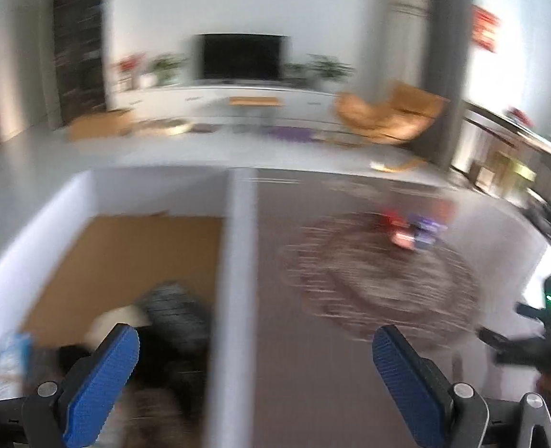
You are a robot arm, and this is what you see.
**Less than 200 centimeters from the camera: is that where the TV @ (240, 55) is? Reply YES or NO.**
NO

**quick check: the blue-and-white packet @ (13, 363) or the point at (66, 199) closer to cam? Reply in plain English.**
The closer one is the blue-and-white packet @ (13, 363).

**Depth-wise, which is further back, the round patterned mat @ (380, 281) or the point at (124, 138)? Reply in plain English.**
I'd go with the point at (124, 138).

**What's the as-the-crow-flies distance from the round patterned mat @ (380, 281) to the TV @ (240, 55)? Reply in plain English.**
Roughly 293 centimeters.

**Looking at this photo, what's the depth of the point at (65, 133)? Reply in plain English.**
Maybe 275 centimeters.

